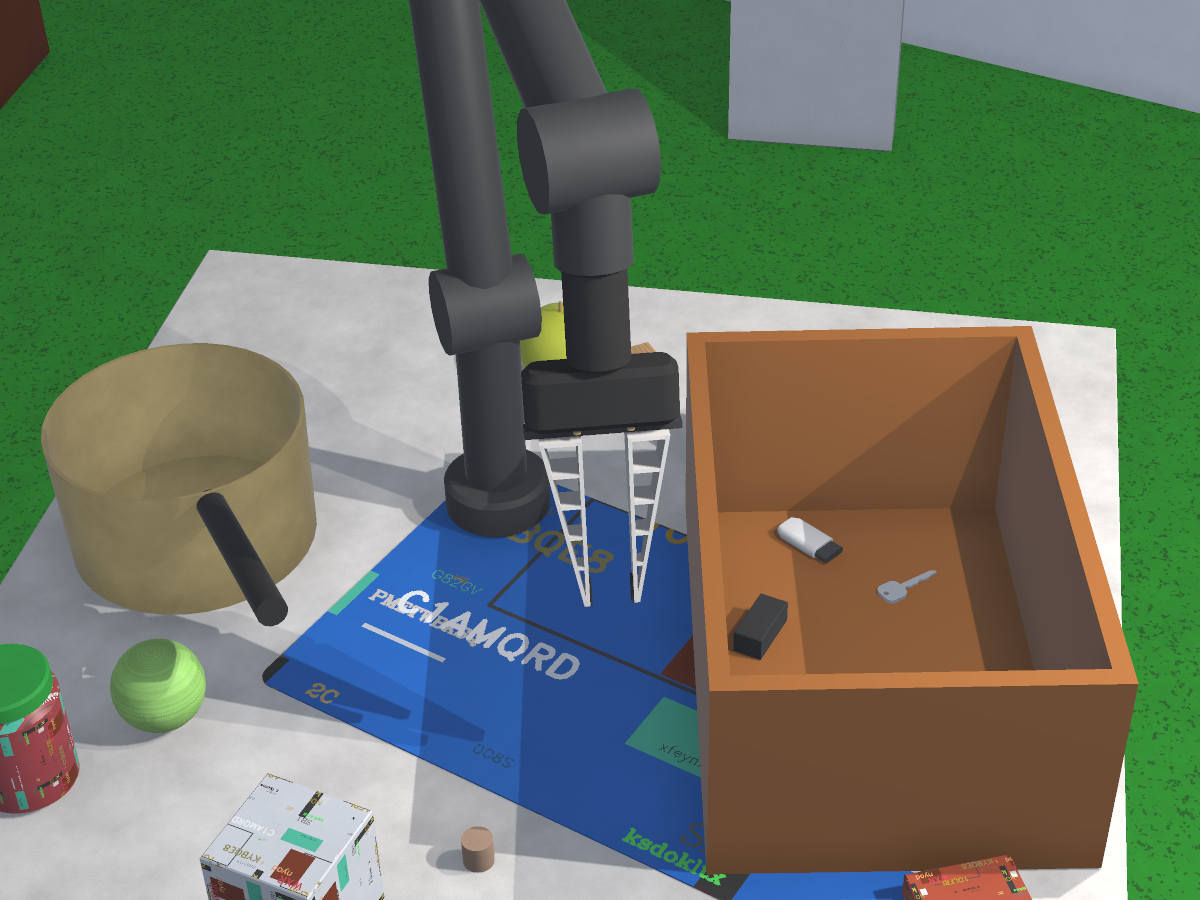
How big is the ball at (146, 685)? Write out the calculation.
Actual size ≈ 6.5 cm
Endpoints: (110, 685), (205, 685)
Size in the image = 205 − 110 = 95 px
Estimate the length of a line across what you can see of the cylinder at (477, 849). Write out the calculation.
Actual size ≈ 2.9 cm
Endpoints: (475, 827), (480, 872)
Size in the image = √((480 − 475)² + (872 − 827)²) = 45 px
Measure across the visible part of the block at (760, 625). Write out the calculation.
Actual size ≈ 5.1 cm
Endpoints: (742, 653), (778, 599)
Size in the image = √((778 − 742)² + (653 − 599)²) = 65 px
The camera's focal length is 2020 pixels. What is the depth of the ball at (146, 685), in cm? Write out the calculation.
Distance = focal length × actual size / size in the image = 2020 × 6.5 / 95 = 138.2 cm
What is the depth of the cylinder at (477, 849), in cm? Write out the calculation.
Distance = focal length × actual size / size in the image = 2020 × 2.9 / 45 = 130.2 cm
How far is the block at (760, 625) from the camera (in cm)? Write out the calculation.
Distance = focal length × actual size / size in the image = 2020 × 5.1 / 65 = 158.5 cm
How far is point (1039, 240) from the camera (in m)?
3.394
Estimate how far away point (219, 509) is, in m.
1.455
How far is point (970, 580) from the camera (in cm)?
155.0
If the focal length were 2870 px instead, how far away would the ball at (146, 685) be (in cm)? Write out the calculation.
Distance = focal length × actual size / size in the image = 2870 × 6.5 / 95 = 196.4 cm
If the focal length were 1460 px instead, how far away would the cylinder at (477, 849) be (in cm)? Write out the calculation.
Distance = focal length × actual size / size in the image = 1460 × 2.9 / 45 = 94.1 cm
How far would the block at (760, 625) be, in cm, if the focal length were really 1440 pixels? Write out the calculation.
Distance = focal length × actual size / size in the image = 1440 × 5.1 / 65 = 113.0 cm
